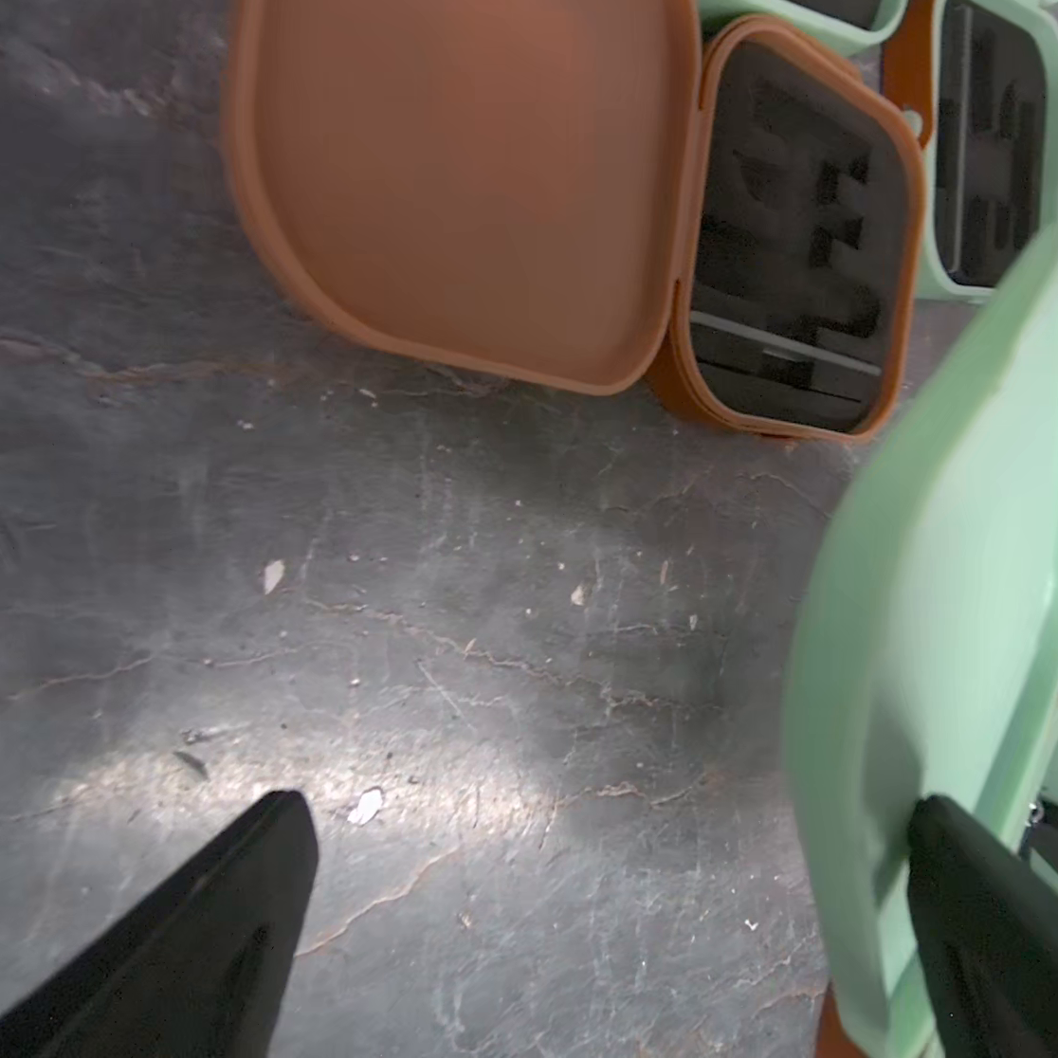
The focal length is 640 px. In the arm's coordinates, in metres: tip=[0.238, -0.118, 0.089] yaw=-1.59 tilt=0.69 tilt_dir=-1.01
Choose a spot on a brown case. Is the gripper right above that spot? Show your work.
Brown case: pixel (465, 146)
Where the gripper would land: (426, 660)
Offset right in the image: about 0.001 m
Offset up in the image: about 0.106 m
Image right, in the arm's axes = (cos(yaw), sin(yaw)) = (cos(-1.59), sin(-1.59)) = (-0.019, -1.000)
Image up, in the arm's axes = (-sin(yaw), cos(yaw)) = (1.000, -0.019)
Move = offset right * image right + offset up * image up = 0.001 * (-0.019, -1.000) + 0.106 * (1.000, -0.019) = (0.106, -0.003) m
Goal = tip + move = (0.238, -0.118) + (0.106, -0.003) = (0.344, -0.121) m
Distance to move = sqrt(0.106^2 + (-0.003)^2) = 0.106 m
Lined up (within 0.02 m)? 0.106 >= 0.02, so no
